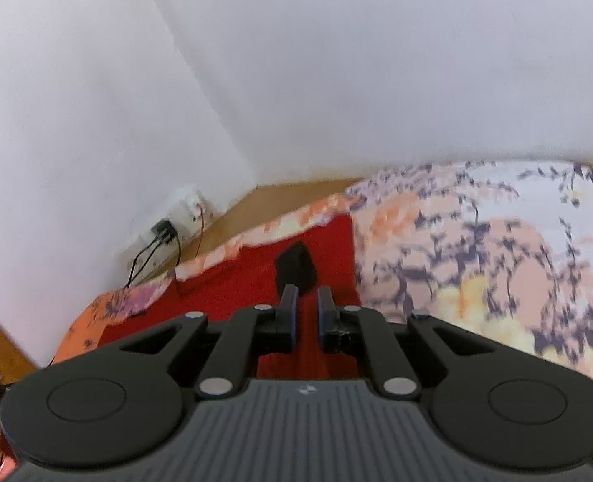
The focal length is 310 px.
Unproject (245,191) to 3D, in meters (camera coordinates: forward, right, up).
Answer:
(0.820, -0.136, 0.130)

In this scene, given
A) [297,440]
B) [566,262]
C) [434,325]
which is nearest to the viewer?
[297,440]

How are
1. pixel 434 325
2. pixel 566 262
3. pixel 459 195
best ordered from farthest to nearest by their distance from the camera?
pixel 459 195 → pixel 566 262 → pixel 434 325

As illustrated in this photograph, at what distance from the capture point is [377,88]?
418mm

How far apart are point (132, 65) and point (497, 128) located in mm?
753

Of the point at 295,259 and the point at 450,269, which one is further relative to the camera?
the point at 295,259

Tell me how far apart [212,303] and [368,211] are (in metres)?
0.250

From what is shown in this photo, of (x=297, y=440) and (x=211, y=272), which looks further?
(x=211, y=272)

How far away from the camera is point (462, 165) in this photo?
377 millimetres

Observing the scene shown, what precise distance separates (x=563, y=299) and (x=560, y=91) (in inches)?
10.10

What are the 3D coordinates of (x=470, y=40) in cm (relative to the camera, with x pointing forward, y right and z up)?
(28.1, 21.4, 24.5)

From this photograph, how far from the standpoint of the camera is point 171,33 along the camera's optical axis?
0.621 m

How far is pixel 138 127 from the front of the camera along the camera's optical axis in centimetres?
62.1

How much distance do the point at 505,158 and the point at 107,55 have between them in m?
0.821

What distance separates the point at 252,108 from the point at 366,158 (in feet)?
0.933

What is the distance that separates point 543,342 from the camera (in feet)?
0.537

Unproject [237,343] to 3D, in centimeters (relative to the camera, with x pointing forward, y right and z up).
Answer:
(7.5, -1.5, -2.6)

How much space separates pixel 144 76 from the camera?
60.5 centimetres

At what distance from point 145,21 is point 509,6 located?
775mm

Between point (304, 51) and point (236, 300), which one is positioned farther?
point (304, 51)

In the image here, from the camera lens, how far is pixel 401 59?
36.2 centimetres

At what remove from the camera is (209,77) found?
0.654m

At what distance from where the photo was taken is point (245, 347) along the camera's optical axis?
74 millimetres
